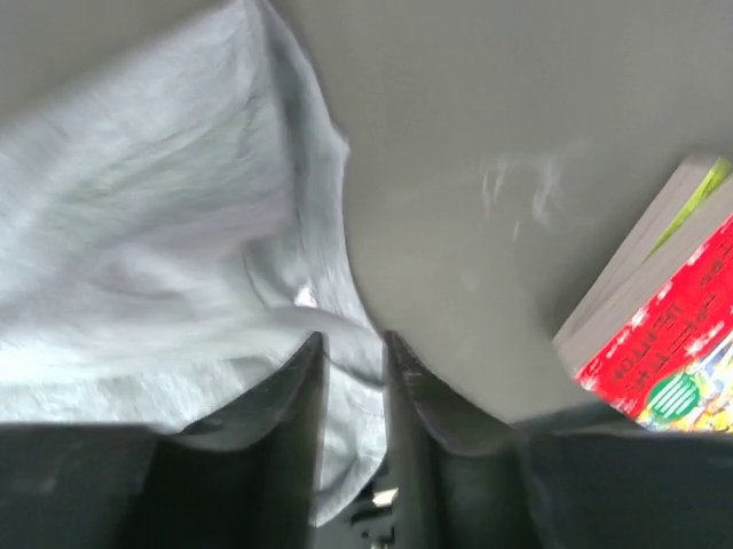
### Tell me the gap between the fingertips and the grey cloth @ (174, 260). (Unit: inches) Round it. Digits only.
7

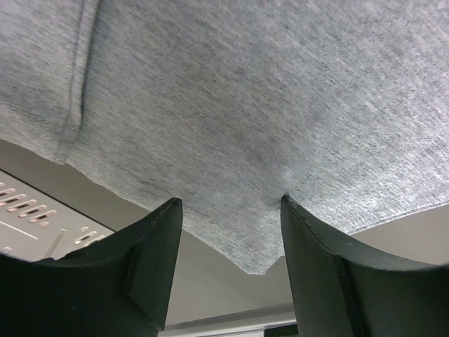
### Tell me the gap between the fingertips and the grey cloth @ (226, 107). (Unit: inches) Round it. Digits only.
2

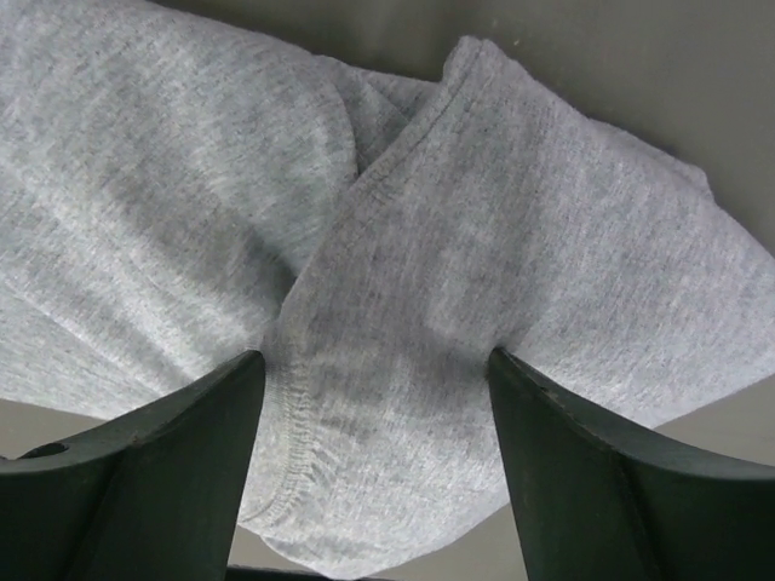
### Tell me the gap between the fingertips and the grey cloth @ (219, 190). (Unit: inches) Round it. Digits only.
3

